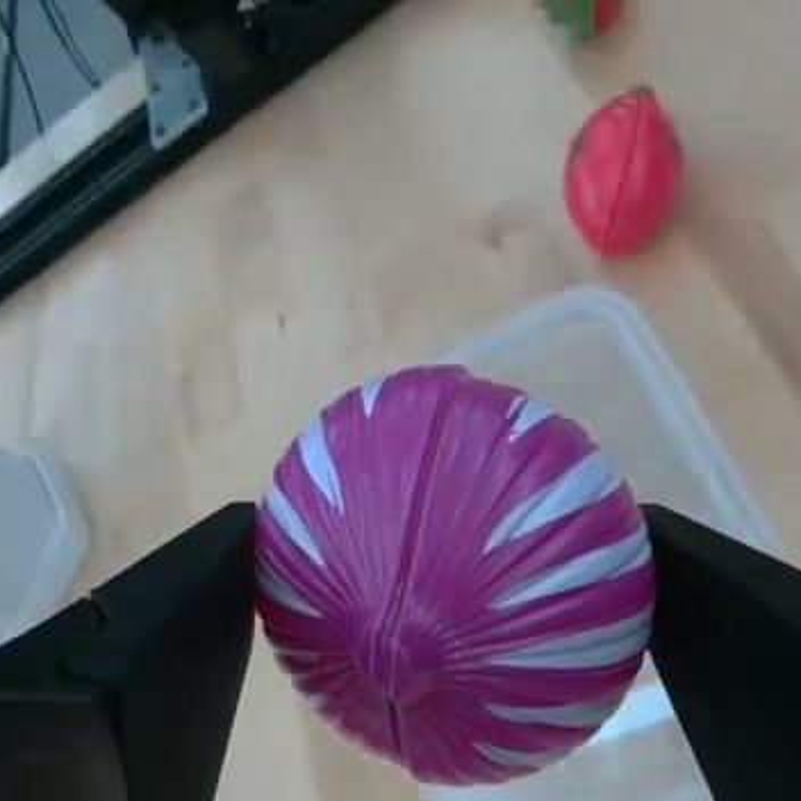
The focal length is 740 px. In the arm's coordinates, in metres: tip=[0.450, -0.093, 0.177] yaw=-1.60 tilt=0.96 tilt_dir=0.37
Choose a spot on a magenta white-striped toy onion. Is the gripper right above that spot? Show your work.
Magenta white-striped toy onion: pixel (449, 567)
Spot straight below the gripper: (456, 544)
Gap right in the image ~ 0.009 m
Gap up in the image ~ -0.012 m
Image right, in the arm's axes = (cos(yaw), sin(yaw)) = (cos(-1.60), sin(-1.60)) = (-0.029, -1.000)
Image up, in the arm's axes = (-sin(yaw), cos(yaw)) = (1.000, -0.029)
Move = gap right * image right + gap up * image up = 0.009 * (-0.029, -1.000) + (-0.012) * (1.000, -0.029) = (-0.012, -0.009) m
New position = tip + move = (0.450, -0.093) + (-0.012, -0.009) = (0.438, -0.102) m
Distance to move = sqrt((-0.012)**2 + (-0.009)**2) = 0.015 m
Lined up (within 0.02 m)? 0.015 < 0.02, so yes
